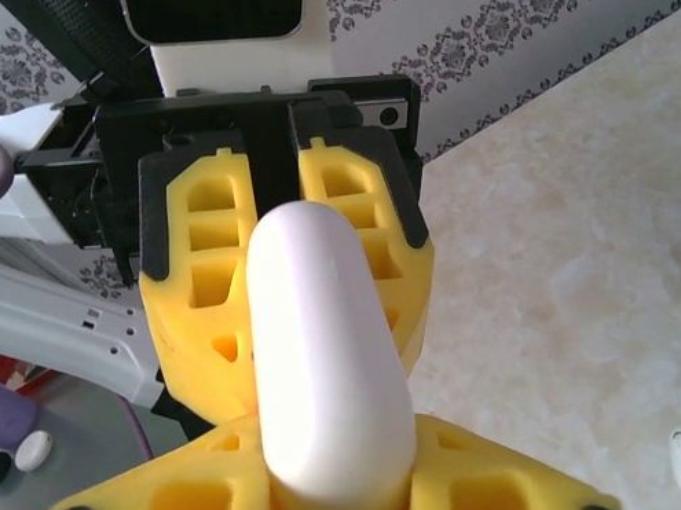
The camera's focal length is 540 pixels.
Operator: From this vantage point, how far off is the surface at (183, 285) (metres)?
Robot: 0.111 m
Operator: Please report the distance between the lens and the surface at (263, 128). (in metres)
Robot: 0.149 m
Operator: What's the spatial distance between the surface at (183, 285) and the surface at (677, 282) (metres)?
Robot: 0.413 m
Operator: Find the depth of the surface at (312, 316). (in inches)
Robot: 3.1 in
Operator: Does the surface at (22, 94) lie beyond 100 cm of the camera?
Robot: no
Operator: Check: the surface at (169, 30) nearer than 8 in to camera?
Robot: yes
